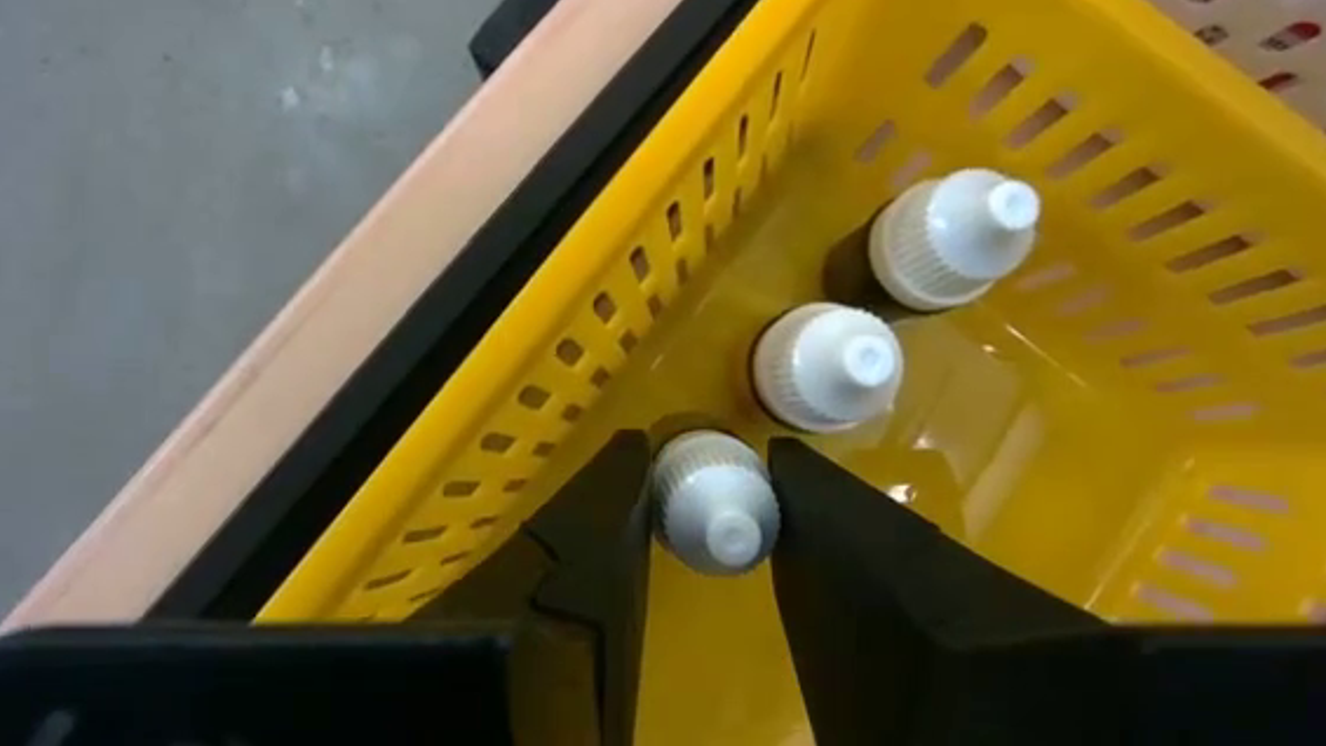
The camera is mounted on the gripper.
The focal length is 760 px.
Which way, right or left in the camera's view, would the small white-capped bottle located at x=712, y=491 move if kicked on the side turned toward the white cap located at x=951, y=233?
Answer: left
Suppose the small white-capped bottle located at x=712, y=491 gets packed so it sits right over the white cap located at x=951, y=233. In the photo, does the small white-capped bottle located at x=712, y=491 move right or left?
Answer: right
